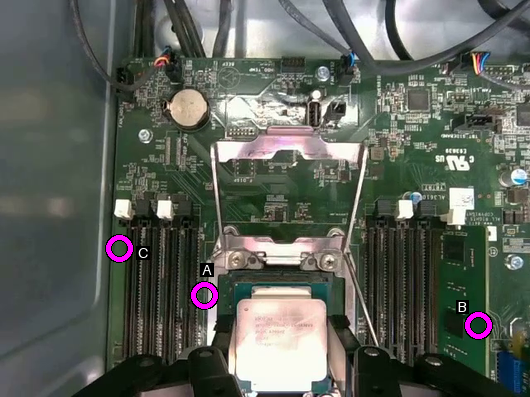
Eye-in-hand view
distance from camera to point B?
13.8 cm

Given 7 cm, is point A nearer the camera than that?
no

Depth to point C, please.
17.0 cm

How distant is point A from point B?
12.6 cm

